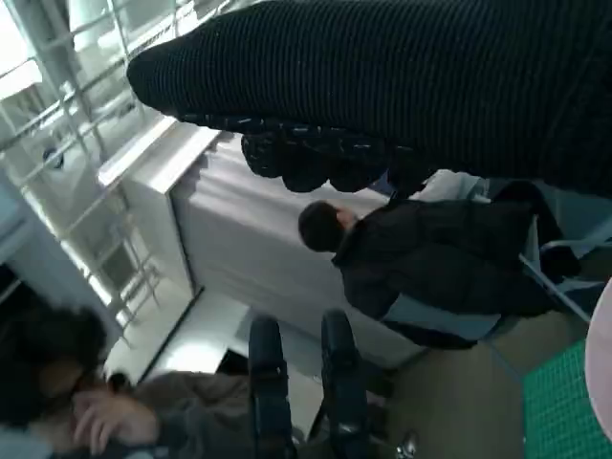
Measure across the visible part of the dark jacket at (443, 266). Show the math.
Physical size ≈ 32.1 cm
Edge pixels: (442, 202), (444, 309)
Size in pixels = √((444 - 442)² + (309 - 202)²) = 107 px
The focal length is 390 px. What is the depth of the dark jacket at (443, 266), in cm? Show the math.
Distance = focal length × physical size / size in pixels = 390 × 32.1 / 107 = 117.0 cm
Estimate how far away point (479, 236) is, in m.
1.099
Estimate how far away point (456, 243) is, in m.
1.114
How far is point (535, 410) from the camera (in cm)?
45.1
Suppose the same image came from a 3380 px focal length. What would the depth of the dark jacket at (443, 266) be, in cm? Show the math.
Distance = focal length × physical size / size in pixels = 3380 × 32.1 / 107 = 1014.0 cm
